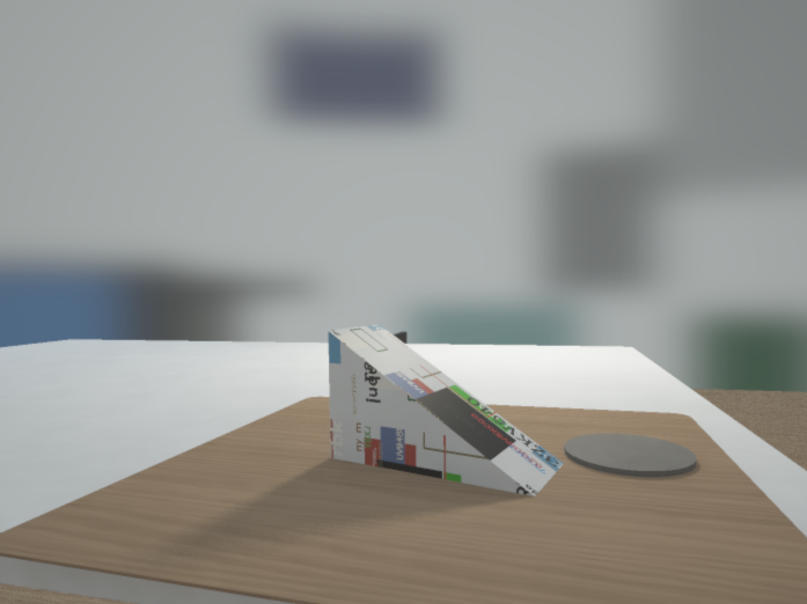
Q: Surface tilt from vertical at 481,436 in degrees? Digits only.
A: 59
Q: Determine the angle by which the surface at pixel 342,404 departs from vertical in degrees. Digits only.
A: 0
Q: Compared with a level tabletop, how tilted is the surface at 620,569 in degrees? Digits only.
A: 0
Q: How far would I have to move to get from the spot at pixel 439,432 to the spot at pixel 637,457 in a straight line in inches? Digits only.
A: 5.7
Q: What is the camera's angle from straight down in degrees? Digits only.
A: 88
